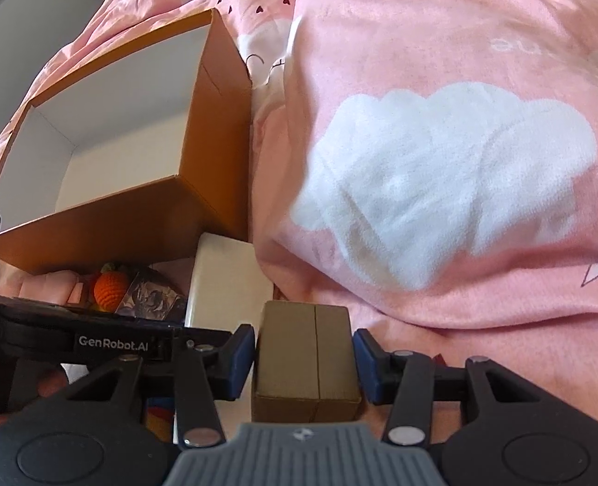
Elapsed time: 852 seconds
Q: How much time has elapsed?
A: 852 seconds
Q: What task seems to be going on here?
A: The gripper seems to be picking up or placing a small brown box.
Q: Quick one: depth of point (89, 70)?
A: 309 millimeters
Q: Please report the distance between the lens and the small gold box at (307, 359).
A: 122 millimeters
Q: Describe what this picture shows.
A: A gripper with blue-tipped jaws holds a small brown box over pink fabric with a white cloud design, near an open orange-brown box with a white inside and a few small items.
